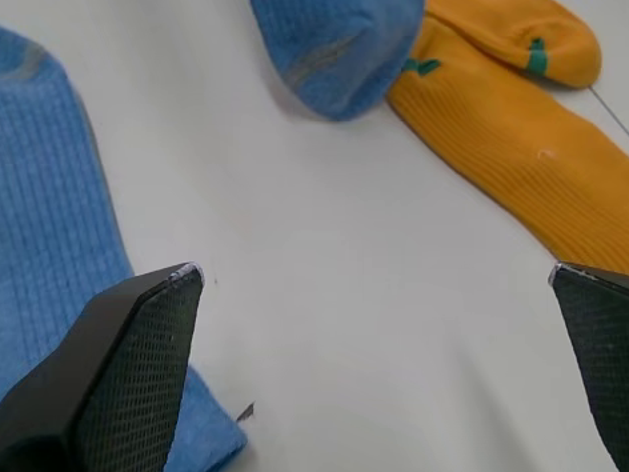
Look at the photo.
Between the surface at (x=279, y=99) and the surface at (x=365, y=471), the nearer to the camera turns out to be the surface at (x=365, y=471).
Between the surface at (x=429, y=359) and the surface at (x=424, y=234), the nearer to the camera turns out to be the surface at (x=429, y=359).
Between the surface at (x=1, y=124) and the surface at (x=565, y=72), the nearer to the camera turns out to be the surface at (x=1, y=124).
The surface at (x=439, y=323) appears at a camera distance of 19 cm.
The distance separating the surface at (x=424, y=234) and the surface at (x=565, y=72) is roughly 13 cm.
